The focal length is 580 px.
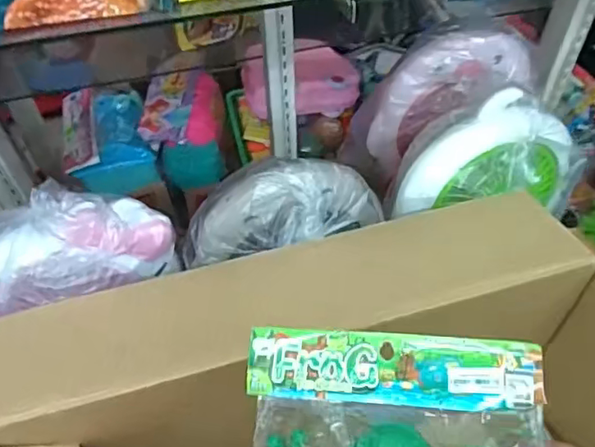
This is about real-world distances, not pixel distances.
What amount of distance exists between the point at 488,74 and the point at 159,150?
2.006 ft

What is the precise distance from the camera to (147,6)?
0.42 metres

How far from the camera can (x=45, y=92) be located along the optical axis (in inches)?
48.95

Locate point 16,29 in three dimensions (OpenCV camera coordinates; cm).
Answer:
(-19.8, -13.6, 41.0)

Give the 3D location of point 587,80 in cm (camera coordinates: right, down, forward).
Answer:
(56.9, -28.1, 114.7)

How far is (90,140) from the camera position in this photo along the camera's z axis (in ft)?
3.58

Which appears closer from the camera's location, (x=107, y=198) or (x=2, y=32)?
(x=2, y=32)

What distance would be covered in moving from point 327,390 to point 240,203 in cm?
29.6

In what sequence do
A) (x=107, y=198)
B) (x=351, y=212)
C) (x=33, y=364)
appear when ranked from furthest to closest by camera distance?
(x=351, y=212) → (x=107, y=198) → (x=33, y=364)

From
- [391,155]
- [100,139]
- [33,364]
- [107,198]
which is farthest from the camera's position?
[100,139]

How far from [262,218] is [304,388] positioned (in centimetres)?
27.8

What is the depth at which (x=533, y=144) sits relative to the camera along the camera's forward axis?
693 millimetres

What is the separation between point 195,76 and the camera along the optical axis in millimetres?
1116

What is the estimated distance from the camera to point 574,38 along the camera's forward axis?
3.019 feet

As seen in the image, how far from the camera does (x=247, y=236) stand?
0.65m

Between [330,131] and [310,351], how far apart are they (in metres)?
0.78

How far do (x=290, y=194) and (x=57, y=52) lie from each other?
0.85 meters

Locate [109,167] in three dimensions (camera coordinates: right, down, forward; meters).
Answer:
(-0.344, -0.103, 1.069)

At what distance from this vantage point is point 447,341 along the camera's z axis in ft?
1.24

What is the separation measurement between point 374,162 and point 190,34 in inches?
13.54

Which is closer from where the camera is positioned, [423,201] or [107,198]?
[107,198]

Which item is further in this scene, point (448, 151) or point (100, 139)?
point (100, 139)

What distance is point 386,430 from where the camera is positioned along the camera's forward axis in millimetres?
359
